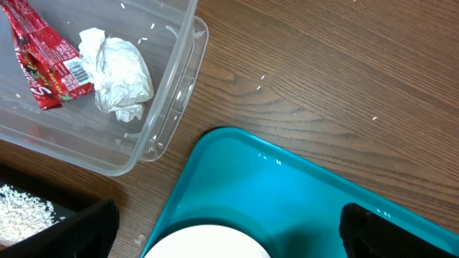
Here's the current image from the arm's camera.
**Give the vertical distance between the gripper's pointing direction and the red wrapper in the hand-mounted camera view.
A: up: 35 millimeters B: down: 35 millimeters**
A

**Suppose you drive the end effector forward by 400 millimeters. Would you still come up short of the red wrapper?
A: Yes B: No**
B

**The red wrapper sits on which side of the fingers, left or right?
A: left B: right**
A

